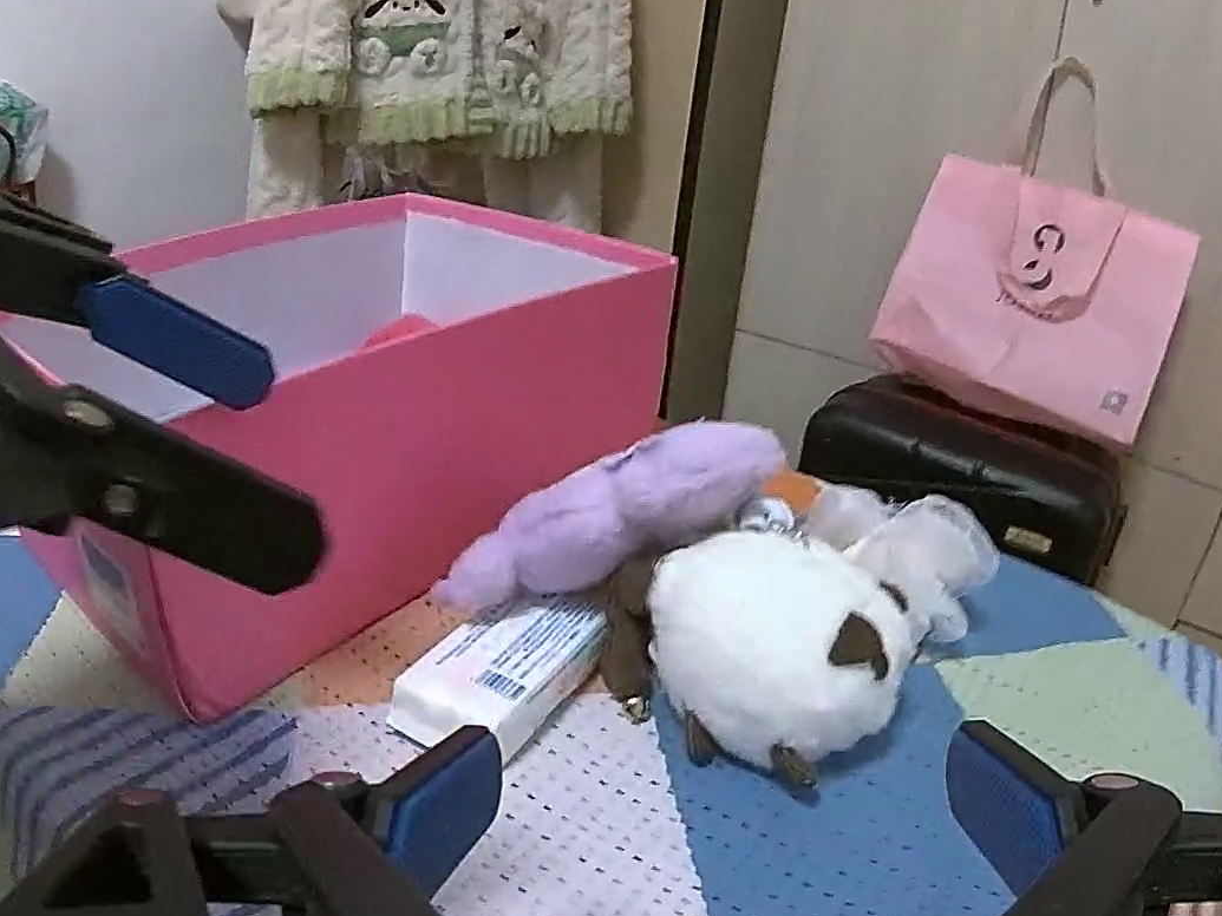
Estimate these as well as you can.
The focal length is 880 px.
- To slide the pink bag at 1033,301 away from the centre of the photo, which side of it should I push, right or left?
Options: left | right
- left
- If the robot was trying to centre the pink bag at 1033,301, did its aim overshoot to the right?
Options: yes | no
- no
